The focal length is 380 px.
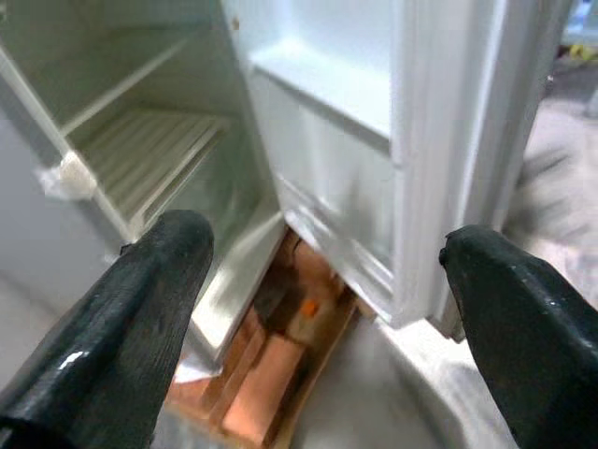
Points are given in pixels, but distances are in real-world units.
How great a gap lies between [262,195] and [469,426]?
622 mm

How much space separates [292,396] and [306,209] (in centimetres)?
40.0

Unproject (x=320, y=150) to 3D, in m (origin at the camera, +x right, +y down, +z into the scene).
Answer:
(0.034, -0.100, 0.547)

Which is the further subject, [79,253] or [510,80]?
[79,253]

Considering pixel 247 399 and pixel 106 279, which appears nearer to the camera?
pixel 106 279

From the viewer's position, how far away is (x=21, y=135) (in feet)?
1.011

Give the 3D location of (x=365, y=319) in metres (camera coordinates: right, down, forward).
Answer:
(0.162, 0.235, 0.904)

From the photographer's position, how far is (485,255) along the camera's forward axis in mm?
84

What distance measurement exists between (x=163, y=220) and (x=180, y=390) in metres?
0.666

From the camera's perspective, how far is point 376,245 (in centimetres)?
52.5

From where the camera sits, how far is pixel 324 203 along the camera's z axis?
61.4 cm

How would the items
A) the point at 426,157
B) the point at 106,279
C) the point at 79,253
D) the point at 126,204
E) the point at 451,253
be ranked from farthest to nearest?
the point at 126,204 → the point at 79,253 → the point at 426,157 → the point at 451,253 → the point at 106,279

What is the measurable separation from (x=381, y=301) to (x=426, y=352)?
38.1cm

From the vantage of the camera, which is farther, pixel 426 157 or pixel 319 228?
pixel 319 228

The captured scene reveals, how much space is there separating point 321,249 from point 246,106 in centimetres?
29.3

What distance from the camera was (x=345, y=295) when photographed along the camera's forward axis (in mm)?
906

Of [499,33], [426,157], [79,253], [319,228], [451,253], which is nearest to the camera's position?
[451,253]

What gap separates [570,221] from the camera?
1002 mm

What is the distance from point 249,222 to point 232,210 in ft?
0.200

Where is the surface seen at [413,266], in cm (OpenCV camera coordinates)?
(13.5, 5.4, 44.3)

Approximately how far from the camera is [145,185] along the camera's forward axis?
58.4 cm

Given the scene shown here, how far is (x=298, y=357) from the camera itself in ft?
2.666

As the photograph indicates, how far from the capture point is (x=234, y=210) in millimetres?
774
